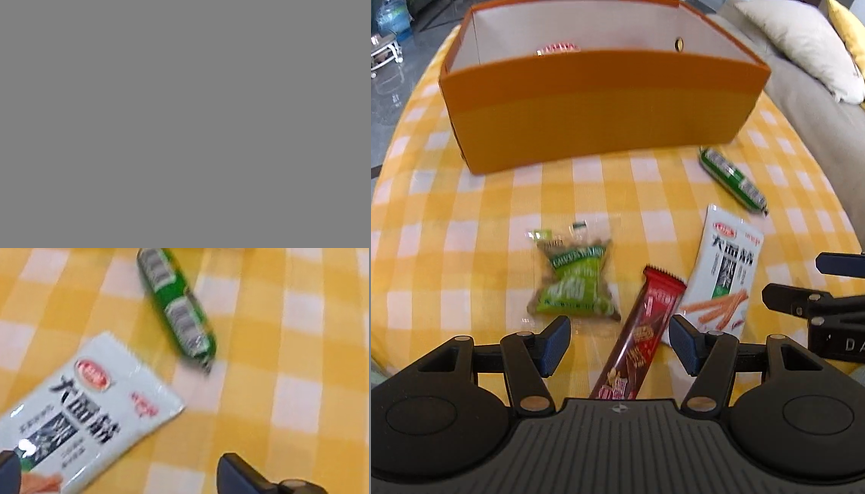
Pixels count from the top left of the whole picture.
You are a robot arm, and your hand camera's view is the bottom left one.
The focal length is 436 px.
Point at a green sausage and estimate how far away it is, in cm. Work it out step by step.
Pixel: (175, 302)
Opposite edges: (161, 315), (195, 296)
Size in pixels = √((195 − 161)² + (315 − 296)²) = 39 px
True size ≈ 2.2 cm
Distance from the camera = focal length × true size ÷ size in pixels = 436 × 2.2 ÷ 39 = 24.6 cm
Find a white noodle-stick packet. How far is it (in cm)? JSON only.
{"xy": [75, 424], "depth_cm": 21.4}
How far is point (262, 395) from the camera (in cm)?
22.5
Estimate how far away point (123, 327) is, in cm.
25.3
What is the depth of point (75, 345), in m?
0.25
